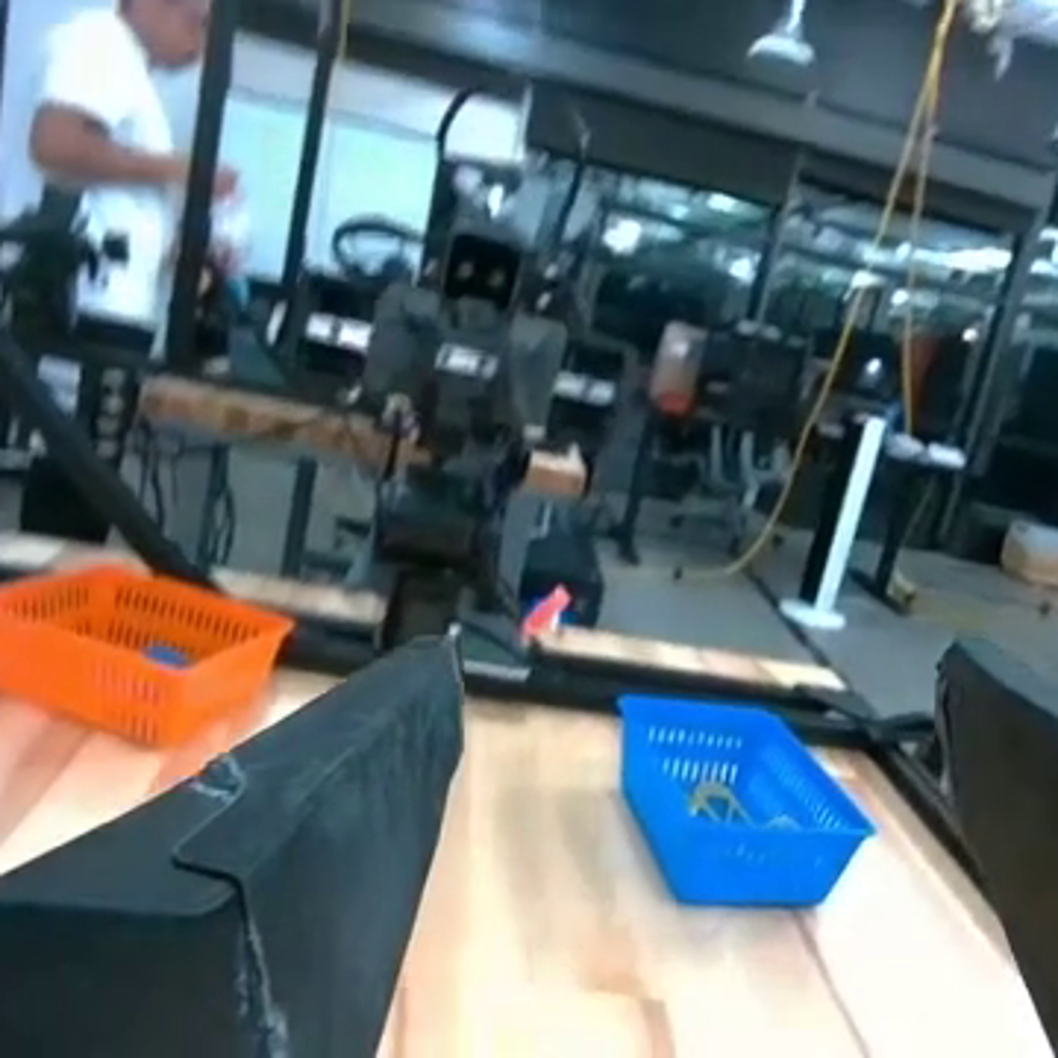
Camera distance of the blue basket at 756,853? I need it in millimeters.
505 millimeters
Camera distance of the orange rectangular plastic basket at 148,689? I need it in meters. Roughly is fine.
0.53 meters
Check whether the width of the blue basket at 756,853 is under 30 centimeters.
yep
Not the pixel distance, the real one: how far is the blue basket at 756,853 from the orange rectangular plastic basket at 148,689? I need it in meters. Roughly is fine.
0.34 meters
